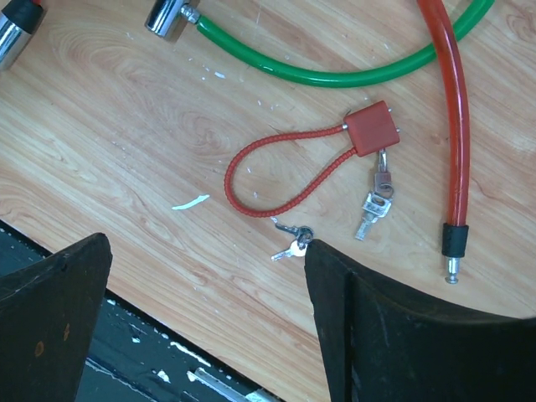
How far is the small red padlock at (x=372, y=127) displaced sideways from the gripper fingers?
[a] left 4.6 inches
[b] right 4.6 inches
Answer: b
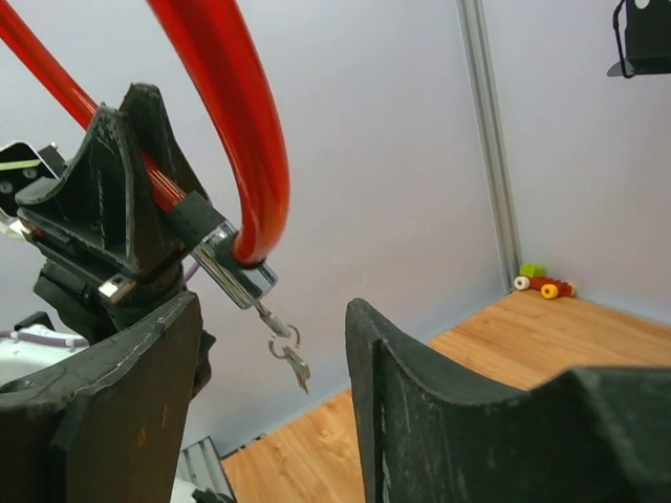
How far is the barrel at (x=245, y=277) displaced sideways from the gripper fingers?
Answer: Left 0.5 inches.
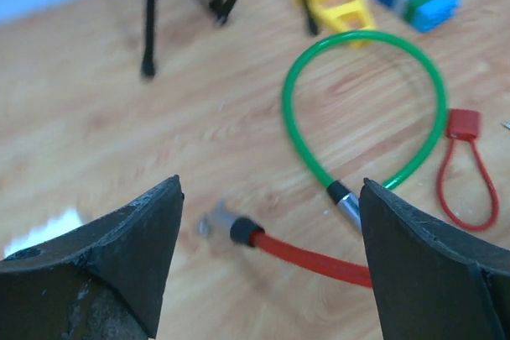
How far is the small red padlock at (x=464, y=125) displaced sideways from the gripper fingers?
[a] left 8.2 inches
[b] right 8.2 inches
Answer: b
